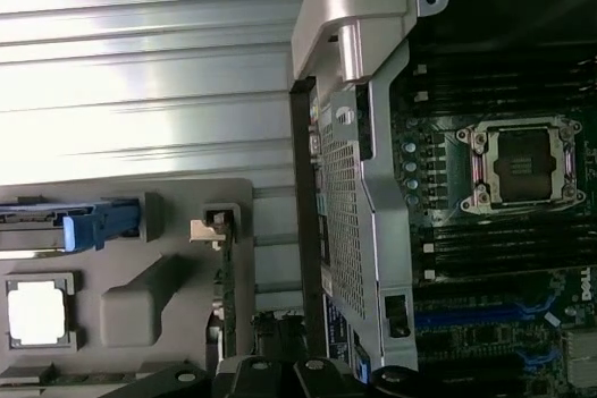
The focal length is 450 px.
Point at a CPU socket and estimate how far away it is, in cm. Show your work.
Pixel: (522, 158)
Endpoints: (471, 168), (574, 162)
Size in the image = √((574 − 471)² + (168 − 162)²) = 103 px
Physical size ≈ 8.2 cm
Depth = focal length × physical size / size in the image = 450 × 8.2 / 103 = 35.8 cm
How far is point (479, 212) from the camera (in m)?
0.350
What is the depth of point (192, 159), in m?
0.367
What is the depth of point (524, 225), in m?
0.351
